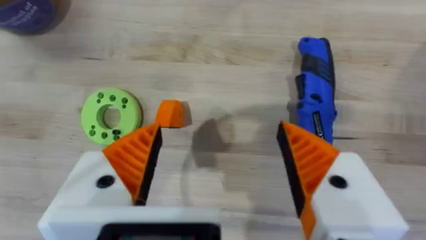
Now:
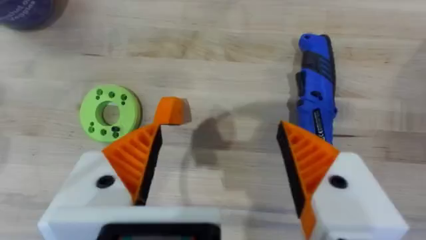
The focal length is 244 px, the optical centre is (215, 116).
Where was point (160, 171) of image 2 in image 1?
[160, 173]
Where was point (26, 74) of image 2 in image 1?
[28, 78]
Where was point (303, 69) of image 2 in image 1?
[302, 72]
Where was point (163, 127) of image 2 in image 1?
[163, 129]
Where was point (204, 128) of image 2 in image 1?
[205, 131]
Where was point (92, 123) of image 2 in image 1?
[93, 126]
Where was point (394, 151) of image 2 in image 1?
[394, 153]
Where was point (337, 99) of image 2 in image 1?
[336, 101]
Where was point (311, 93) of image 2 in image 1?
[311, 95]
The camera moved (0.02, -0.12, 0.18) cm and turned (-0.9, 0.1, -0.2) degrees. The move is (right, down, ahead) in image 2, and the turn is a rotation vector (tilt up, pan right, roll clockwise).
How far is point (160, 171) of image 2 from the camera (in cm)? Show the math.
Match in image 1: (160, 173)
Lens distortion: small
Corrected for the turn = (160, 173) rotated by (0.9, -0.1, 0.2) degrees = (160, 169)
Parallax in y = 169 - 171 = -2 px, too small to triangulate
Estimated depth: about 37.9 cm
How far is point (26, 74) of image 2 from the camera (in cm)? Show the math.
Match in image 1: (28, 78)
Lens distortion: small
Corrected for the turn = (28, 78) rotated by (0.9, -0.1, 0.2) degrees = (27, 73)
Parallax in x = 27 - 26 = 1 px, too small to triangulate
Estimated depth: about 39.6 cm
